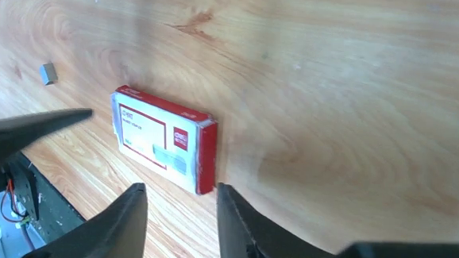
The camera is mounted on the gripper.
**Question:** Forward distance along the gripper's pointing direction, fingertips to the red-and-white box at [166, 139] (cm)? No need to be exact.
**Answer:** 3 centimetres

